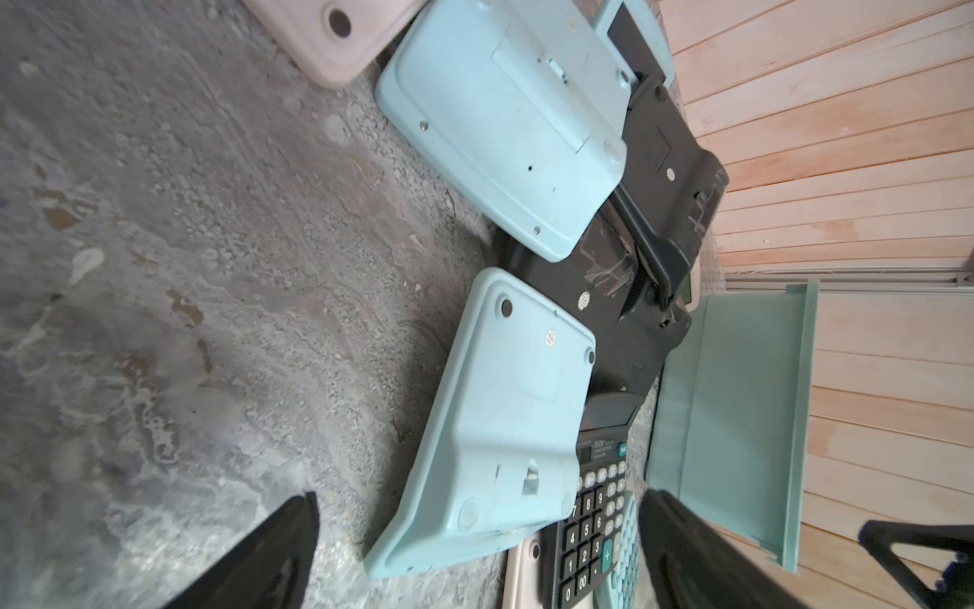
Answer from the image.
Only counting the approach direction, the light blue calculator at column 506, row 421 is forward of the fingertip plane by 2 inches.
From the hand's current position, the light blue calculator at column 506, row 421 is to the right.
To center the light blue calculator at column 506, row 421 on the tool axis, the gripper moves 1 inch to the right and 1 inch down.
